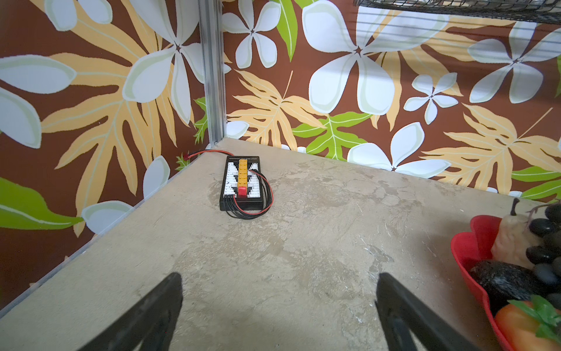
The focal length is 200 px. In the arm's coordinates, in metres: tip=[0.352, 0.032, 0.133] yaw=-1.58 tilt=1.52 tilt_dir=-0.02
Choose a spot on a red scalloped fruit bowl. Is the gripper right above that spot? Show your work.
Red scalloped fruit bowl: at (472, 245)
Going straight down, the gripper lands: below the image
Gap right in the image ≈ 0.241 m
Gap up in the image ≈ 0.103 m
Image right, in the arm's axes = (cos(yaw), sin(yaw)) = (cos(-1.58), sin(-1.58)) = (-0.009, -1.000)
Image up, in the arm's axes = (-sin(yaw), cos(yaw)) = (1.000, -0.009)
Move = gap right · image right + gap up · image up = 0.241 · (-0.009, -1.000) + 0.103 · (1.000, -0.009) = (0.101, -0.242) m
New position = tip + move = (0.352, 0.032) + (0.101, -0.242) = (0.453, -0.210) m
Length of the move = √(0.101² + (-0.242)²) = 0.262 m
Lined up (within 0.02 m)? 0.262 ≥ 0.02, so no
